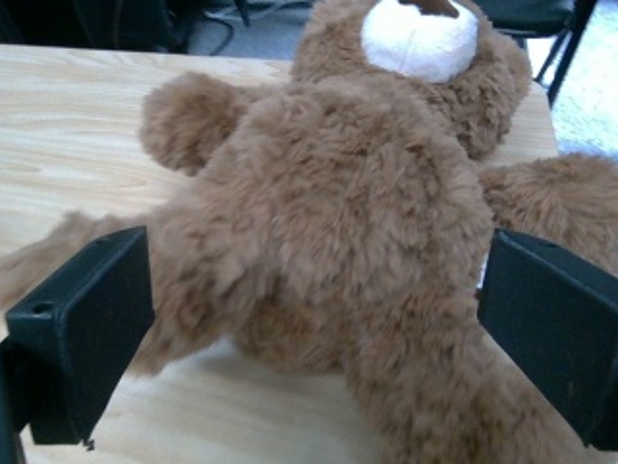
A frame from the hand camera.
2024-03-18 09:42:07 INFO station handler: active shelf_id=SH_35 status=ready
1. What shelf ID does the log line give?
SH_35
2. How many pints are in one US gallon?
There are eight pints in one US gallon.
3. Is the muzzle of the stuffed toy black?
No, the muzzle is white.
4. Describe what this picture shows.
A fluffy brown teddy bear lies on a light wooden table between two dark gripper jaws.
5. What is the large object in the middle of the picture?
It is a brown plush teddy bear.
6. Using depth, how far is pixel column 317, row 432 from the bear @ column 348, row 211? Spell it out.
One hundred eight millimetres
